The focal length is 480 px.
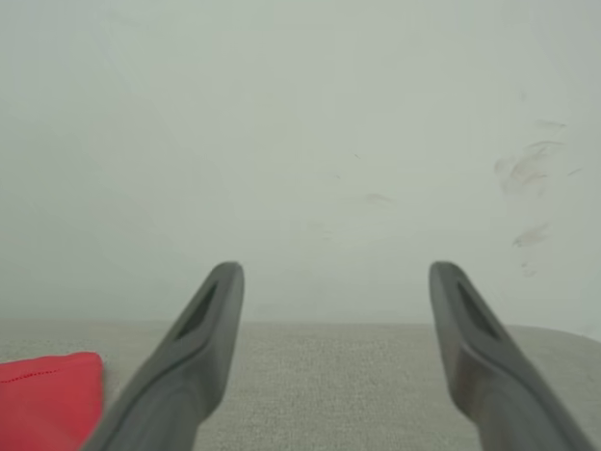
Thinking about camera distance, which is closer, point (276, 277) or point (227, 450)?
point (227, 450)

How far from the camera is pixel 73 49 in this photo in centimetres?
52.9

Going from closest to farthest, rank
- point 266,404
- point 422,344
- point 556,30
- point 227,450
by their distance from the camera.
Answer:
point 227,450 → point 266,404 → point 422,344 → point 556,30

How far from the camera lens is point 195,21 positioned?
519mm

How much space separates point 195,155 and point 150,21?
0.481 ft

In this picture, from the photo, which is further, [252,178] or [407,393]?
[252,178]

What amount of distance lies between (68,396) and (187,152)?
1.058 feet

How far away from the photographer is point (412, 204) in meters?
0.574

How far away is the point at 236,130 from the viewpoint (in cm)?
55.2

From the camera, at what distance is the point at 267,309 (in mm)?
622

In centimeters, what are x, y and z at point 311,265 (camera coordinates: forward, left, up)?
(60.1, -1.5, -5.1)

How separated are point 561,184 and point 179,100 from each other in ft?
1.530

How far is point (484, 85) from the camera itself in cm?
53.0

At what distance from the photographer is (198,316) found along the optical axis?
94mm

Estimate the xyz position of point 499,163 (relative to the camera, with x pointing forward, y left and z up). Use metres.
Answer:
(0.556, -0.240, 0.076)

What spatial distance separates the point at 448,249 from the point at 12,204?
1.763 feet

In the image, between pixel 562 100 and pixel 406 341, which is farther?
pixel 562 100

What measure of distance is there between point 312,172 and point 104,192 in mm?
248

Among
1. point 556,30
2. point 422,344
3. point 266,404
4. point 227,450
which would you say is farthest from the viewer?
point 556,30

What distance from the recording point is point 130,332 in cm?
41.5

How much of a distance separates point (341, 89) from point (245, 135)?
12.2 cm

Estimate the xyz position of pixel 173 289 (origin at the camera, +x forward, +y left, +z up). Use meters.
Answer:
(0.615, 0.163, -0.083)

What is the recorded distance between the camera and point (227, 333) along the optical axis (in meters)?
0.094
